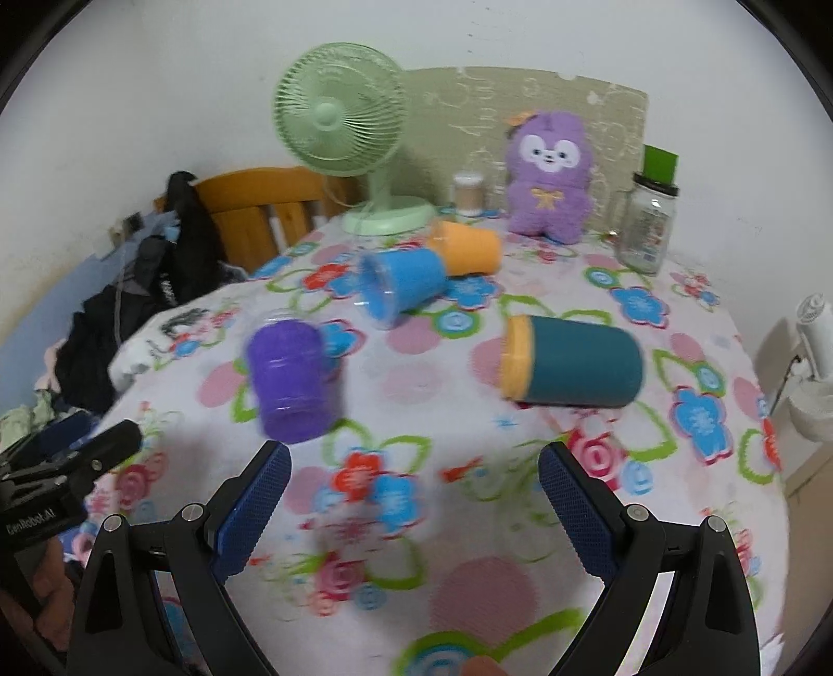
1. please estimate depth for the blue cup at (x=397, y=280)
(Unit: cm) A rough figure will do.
Estimated at 28 centimetres.
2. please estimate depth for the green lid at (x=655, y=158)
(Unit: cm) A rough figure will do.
Estimated at 27 centimetres.
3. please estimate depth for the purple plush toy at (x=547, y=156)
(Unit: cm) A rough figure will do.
Estimated at 38 centimetres.
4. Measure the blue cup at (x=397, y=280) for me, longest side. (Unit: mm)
It measures roughly 92 millimetres.
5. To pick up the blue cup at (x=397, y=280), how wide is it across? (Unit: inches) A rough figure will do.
2 inches wide.
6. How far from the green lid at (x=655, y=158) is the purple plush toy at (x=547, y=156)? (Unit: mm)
165 millimetres or so.
